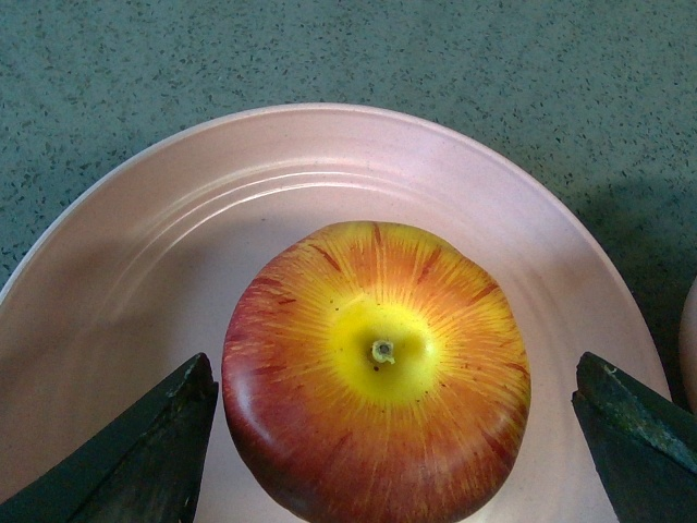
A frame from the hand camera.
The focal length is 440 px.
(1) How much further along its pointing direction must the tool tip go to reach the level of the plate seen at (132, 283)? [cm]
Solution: Close to 4.1 cm.
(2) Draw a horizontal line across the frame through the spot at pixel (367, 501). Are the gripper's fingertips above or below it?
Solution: In the frame, the gripper's fingertips are above the spot at pixel (367, 501).
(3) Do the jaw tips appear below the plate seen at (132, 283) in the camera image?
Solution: Yes.
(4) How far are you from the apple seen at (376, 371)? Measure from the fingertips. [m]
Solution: My estimate: 0.021 m.
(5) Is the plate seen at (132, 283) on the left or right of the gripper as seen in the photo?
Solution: Left!
